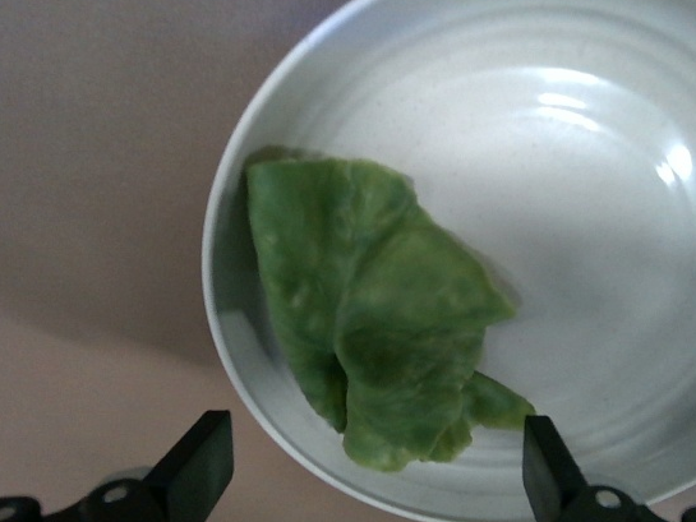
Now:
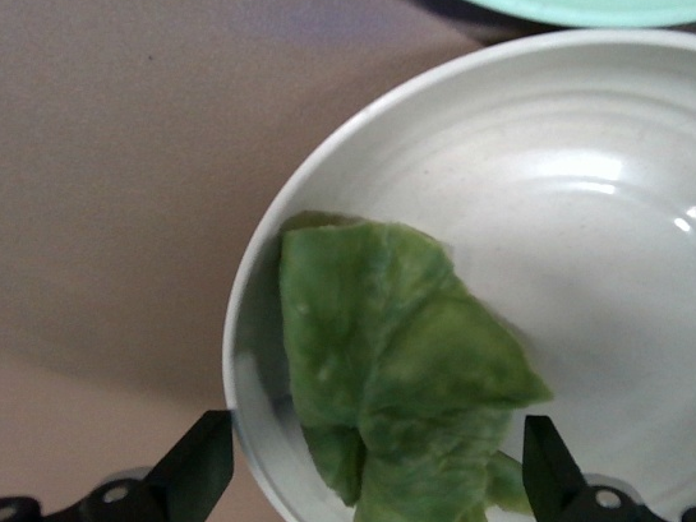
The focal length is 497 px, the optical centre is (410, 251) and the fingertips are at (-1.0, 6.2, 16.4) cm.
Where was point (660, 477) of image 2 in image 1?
[634, 389]
